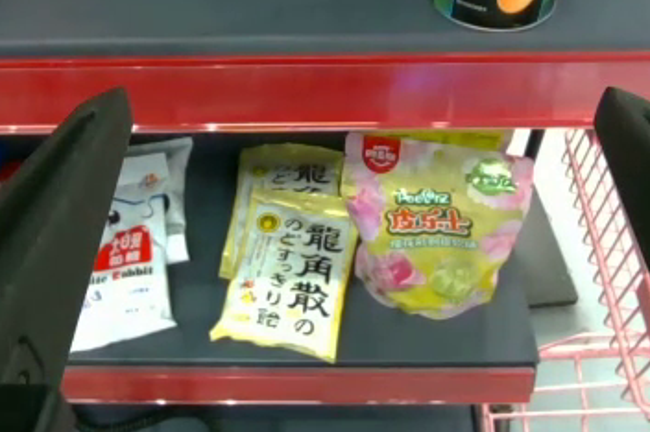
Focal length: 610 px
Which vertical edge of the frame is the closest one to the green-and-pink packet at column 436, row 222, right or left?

right

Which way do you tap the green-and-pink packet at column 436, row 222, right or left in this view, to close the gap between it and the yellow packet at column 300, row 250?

left

